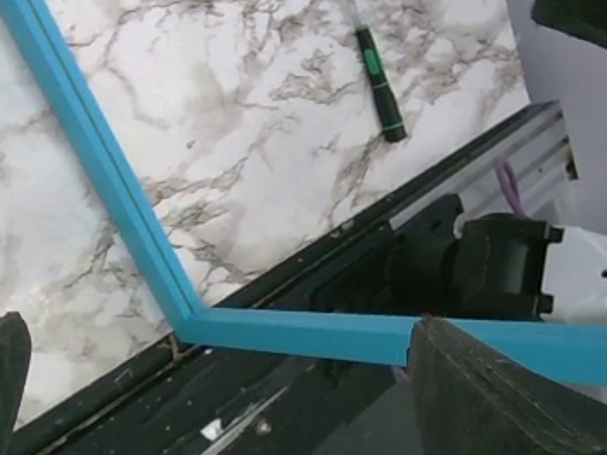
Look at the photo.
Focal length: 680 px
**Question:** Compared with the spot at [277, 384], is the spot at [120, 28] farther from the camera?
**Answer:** no

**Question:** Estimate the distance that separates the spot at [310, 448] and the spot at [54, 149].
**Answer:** 0.294 m

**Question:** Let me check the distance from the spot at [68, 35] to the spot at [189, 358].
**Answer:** 0.221 m

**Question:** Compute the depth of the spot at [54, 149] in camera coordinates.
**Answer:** 0.390 m

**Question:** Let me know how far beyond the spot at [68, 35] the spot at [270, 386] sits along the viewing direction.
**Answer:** 0.099 m

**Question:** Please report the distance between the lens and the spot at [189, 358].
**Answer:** 0.454 m

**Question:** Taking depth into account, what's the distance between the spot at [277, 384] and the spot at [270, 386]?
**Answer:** 0.006 m

